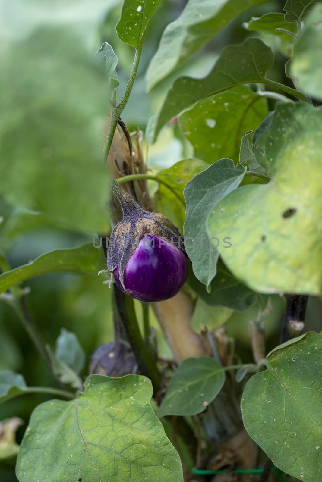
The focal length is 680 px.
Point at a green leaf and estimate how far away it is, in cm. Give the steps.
Location: (200, 211)
Endpoints: (197, 278), (221, 159)
Span in pixels = √((221 − 197)² + (278 − 159)²) = 121 px
True span ≈ 8.7 cm
Distance from the camera = focal length × true span ÷ span in pixels = 680 × 8.7 ÷ 121 = 48.9 cm
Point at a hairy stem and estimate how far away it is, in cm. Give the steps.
Location: (122, 103)
Endpoints: (103, 159), (142, 41)
Span in pixels = √((142 − 103)² + (159 − 41)²) = 124 px
True span ≈ 9.2 cm
Distance from the camera = focal length × true span ÷ span in pixels = 680 × 9.2 ÷ 124 = 50.5 cm
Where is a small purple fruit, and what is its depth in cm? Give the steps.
Location: (145, 252)
Endpoints: (112, 178), (164, 299)
Span in pixels = √((164 − 112)² + (299 − 178)²) = 132 px
True span ≈ 10.0 cm
Distance from the camera = focal length × true span ÷ span in pixels = 680 × 10.0 ÷ 132 = 51.5 cm
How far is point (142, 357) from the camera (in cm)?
61.3
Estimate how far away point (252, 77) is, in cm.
52.9
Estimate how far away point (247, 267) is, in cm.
40.2
